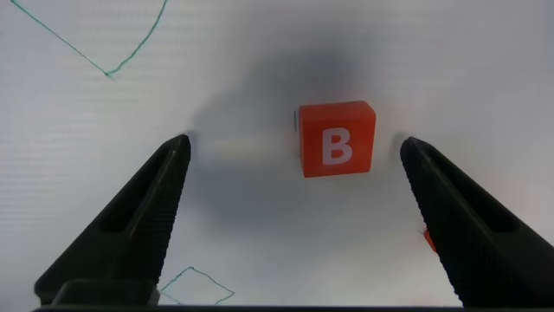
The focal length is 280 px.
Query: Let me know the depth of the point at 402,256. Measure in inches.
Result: 7.1
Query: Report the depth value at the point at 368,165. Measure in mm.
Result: 122
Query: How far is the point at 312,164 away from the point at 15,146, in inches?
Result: 5.4
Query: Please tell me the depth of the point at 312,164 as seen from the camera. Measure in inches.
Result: 4.8
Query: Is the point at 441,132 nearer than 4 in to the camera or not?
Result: no
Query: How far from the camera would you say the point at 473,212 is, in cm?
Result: 8.1
